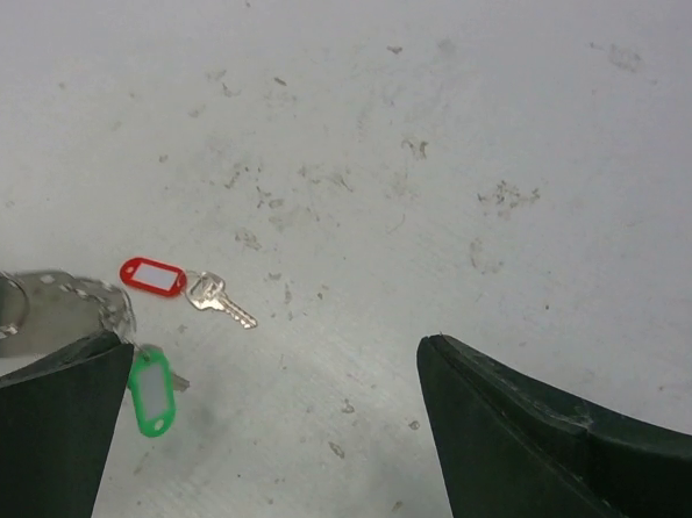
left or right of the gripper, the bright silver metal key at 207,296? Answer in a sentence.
The bright silver metal key at 207,296 lies to the gripper's left.
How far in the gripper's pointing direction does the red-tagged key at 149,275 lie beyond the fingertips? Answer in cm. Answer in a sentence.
The forward offset of the red-tagged key at 149,275 from the gripper's fingertips along the tool axis is 13.9 centimeters.
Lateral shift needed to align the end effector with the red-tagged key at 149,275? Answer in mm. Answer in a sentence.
Lining my fingers up with the red-tagged key at 149,275 takes a sideways move of 86 millimeters left.
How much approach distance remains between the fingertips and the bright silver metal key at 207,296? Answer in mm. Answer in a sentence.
In the gripper's forward direction, the gap from the tips to the bright silver metal key at 207,296 measures 121 millimeters.
